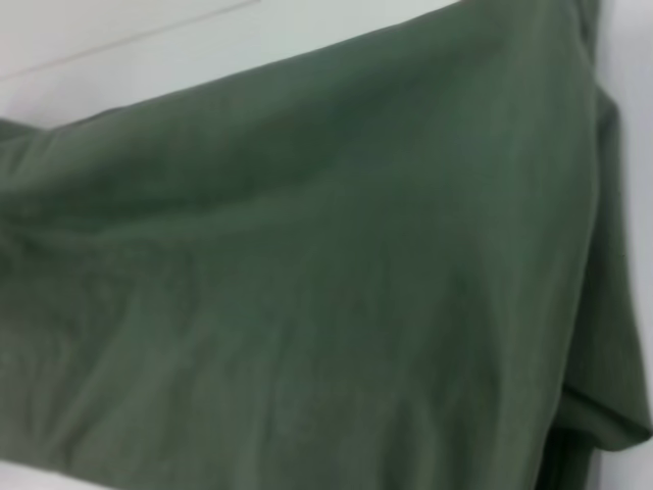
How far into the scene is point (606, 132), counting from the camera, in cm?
23.6 cm
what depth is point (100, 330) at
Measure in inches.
13.3 in
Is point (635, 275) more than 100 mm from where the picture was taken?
yes
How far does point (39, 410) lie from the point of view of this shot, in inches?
13.4 in
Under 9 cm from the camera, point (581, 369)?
no
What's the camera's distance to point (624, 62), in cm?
24.4 cm
